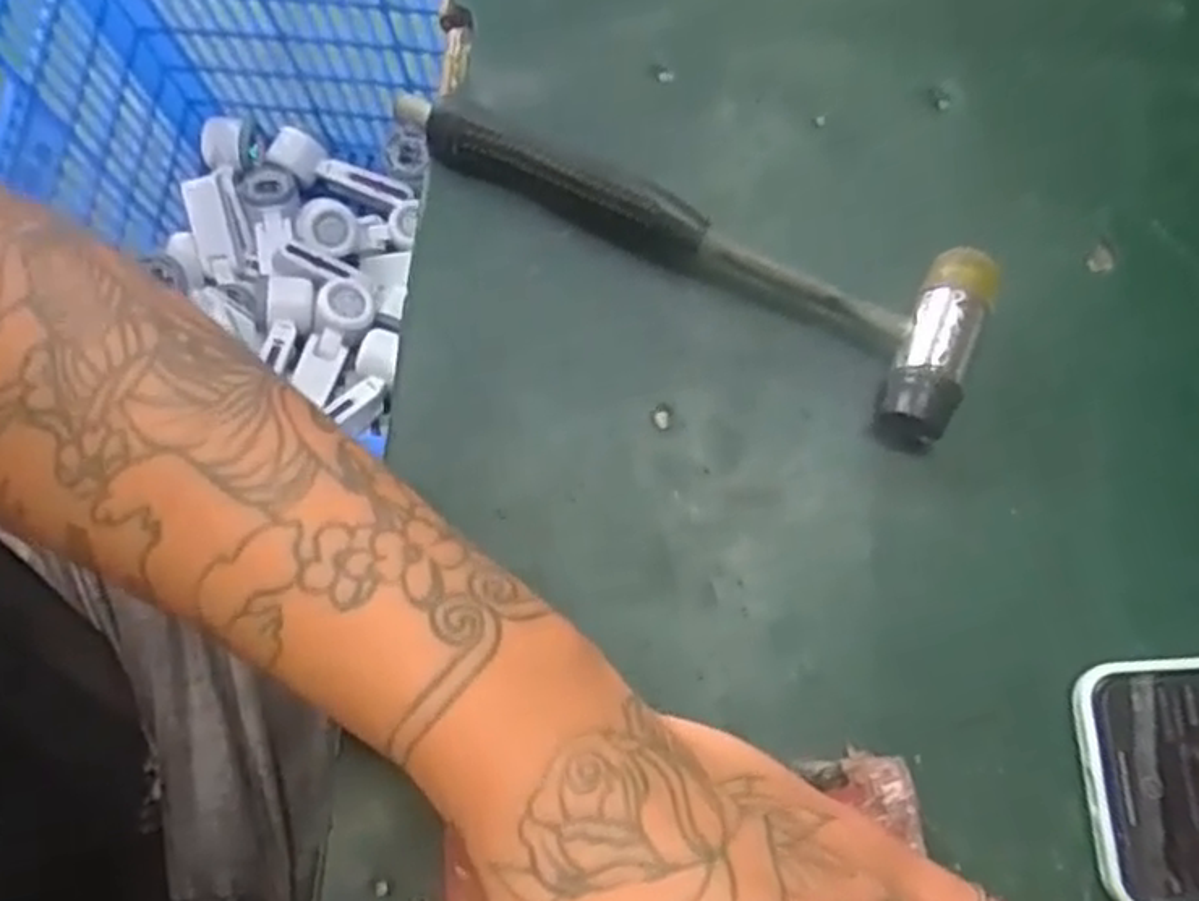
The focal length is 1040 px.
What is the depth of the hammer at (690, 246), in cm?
35.8
